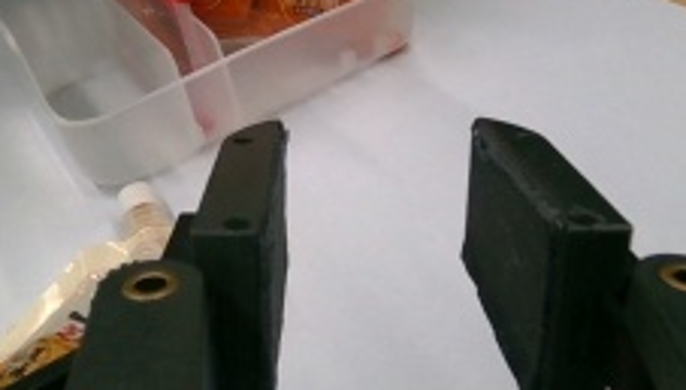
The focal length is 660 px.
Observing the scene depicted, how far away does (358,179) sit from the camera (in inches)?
12.78

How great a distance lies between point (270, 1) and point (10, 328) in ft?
0.729

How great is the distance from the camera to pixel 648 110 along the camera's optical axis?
34.4 centimetres

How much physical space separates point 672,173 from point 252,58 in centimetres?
20.8

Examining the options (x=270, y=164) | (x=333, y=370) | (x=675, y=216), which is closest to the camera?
(x=270, y=164)

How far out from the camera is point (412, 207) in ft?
1.014

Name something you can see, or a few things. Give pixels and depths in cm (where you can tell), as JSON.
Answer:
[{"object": "pouch", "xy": [52, 309], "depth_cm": 27.7}, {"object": "tub", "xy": [119, 104]}]

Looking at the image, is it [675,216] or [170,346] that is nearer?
[170,346]

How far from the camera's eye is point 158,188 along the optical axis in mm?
332

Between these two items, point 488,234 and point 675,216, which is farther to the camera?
point 675,216

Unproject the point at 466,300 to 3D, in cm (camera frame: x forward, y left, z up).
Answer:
(26.9, -4.9, -4.1)

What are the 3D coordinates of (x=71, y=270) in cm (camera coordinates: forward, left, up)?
(28.9, 11.9, -3.3)

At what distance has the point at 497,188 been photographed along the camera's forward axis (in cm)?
8.8

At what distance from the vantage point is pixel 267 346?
7.8 cm

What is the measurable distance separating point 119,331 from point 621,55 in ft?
1.240

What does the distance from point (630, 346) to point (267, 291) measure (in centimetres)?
3.9

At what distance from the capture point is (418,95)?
371 mm

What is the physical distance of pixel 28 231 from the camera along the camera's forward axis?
320 millimetres
